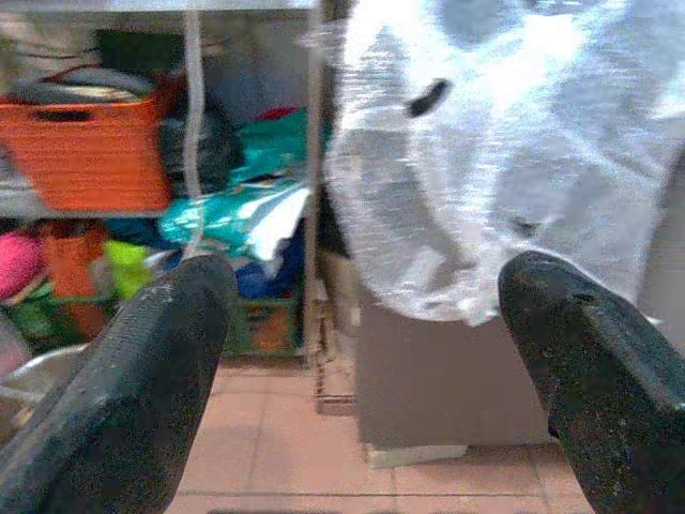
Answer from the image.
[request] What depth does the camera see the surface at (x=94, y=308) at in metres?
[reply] 0.953m, roughly.
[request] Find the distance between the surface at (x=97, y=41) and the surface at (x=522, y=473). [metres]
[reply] About 1.233m, straight-line.
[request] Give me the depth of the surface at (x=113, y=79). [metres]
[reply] That's 0.821m.
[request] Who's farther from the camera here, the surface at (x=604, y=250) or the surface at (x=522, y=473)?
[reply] The surface at (x=522, y=473) is further.
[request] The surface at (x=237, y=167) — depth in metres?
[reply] Its depth is about 0.861m.
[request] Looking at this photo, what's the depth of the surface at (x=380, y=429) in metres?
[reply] About 0.845m from the camera.
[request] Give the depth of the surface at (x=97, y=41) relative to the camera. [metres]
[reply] About 0.903m from the camera.
